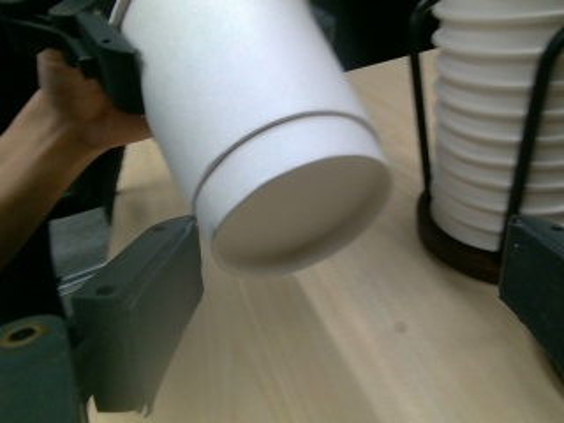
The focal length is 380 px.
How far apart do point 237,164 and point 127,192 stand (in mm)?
301

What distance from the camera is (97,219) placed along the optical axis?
5.411 ft

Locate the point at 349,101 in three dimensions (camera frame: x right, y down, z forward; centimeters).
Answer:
(2.0, -3.2, 10.9)

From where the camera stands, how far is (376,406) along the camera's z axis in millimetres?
157

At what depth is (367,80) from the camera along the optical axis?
1.595 ft

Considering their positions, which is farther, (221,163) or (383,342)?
(383,342)

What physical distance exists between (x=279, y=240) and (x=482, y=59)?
0.112 meters

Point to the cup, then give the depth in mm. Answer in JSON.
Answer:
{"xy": [261, 133], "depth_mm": 99}

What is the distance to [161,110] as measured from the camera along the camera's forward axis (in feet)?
0.393

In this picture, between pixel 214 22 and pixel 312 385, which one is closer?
pixel 214 22

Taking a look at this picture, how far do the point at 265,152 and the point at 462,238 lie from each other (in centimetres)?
15.0

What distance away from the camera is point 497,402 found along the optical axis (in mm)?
146

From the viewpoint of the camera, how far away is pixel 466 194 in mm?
188

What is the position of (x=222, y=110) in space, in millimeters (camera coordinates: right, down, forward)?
(-15, -27, 102)

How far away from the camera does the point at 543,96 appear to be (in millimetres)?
134

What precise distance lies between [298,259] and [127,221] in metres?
0.232

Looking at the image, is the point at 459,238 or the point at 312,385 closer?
the point at 312,385

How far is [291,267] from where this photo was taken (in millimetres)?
137
